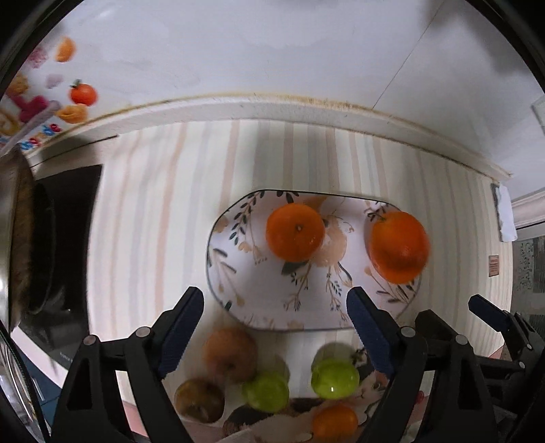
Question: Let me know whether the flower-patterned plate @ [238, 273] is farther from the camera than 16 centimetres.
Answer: yes

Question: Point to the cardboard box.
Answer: not in frame

